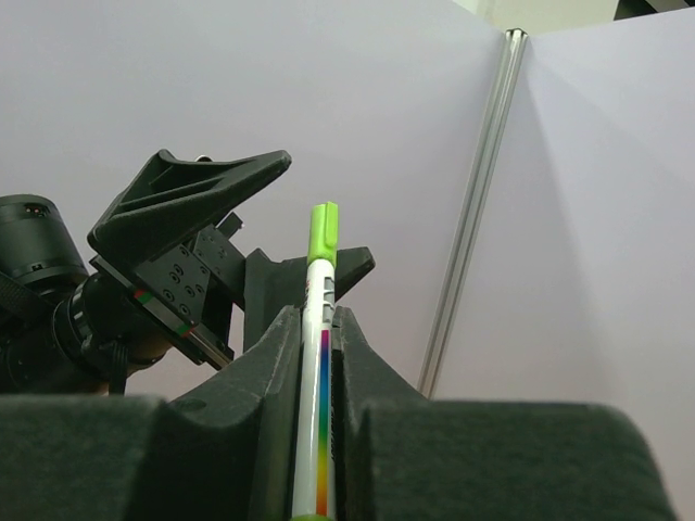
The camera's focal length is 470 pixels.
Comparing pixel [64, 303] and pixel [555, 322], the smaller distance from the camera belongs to pixel [64, 303].
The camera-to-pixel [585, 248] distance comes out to 74 cm.
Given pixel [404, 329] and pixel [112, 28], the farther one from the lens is pixel [404, 329].
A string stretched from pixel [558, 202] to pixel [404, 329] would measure 37 cm.
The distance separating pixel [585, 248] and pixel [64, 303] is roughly 73 cm.
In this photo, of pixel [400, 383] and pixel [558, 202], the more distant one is pixel [558, 202].
